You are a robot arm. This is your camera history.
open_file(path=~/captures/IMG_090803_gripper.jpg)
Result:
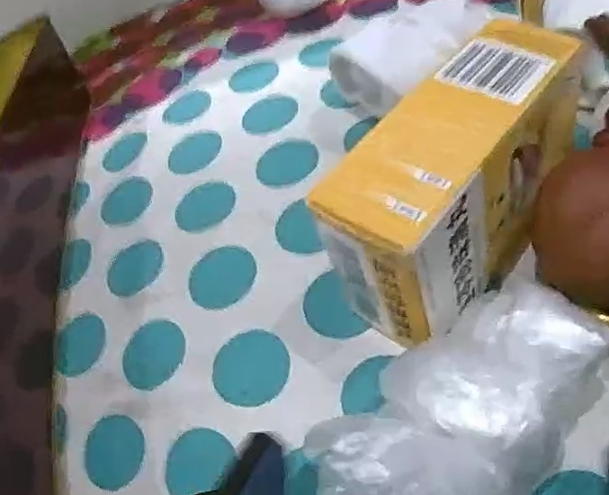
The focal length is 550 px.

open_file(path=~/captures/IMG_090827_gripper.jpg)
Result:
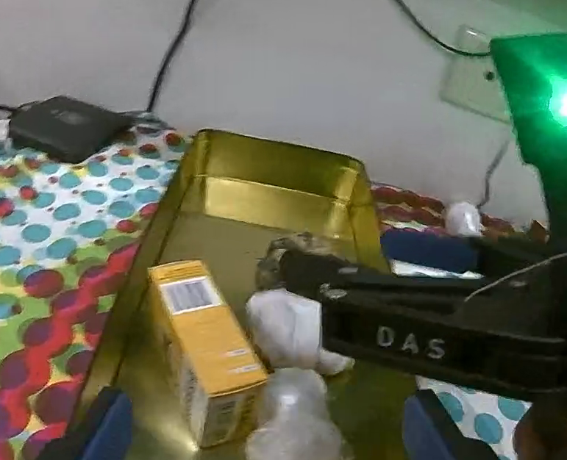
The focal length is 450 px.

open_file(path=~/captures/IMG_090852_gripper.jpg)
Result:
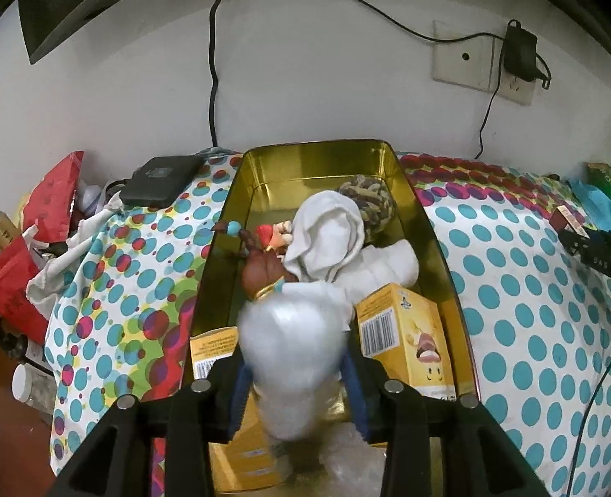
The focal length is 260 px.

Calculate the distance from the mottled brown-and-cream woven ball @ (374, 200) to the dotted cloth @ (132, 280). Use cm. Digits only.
24.6
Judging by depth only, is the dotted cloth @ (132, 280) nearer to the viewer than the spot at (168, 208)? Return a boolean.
true
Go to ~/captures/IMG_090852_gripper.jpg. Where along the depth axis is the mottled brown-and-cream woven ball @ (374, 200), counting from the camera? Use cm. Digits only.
19.2
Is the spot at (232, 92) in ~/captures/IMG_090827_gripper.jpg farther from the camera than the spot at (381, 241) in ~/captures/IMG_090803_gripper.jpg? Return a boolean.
true
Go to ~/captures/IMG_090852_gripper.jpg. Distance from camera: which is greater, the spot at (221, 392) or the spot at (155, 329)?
spot at (155, 329)
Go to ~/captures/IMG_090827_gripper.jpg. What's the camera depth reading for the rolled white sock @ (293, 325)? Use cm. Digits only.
23.7
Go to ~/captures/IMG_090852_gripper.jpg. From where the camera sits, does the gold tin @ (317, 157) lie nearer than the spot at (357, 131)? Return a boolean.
true
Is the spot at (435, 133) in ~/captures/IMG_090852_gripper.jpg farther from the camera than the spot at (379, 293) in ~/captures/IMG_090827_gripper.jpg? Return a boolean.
true
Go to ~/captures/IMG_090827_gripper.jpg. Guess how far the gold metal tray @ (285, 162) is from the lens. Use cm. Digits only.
41.1
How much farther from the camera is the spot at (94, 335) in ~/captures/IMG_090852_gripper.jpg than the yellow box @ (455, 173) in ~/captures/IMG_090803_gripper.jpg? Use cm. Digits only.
7.5
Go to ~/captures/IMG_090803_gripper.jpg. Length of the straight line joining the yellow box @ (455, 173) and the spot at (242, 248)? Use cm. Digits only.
9.1
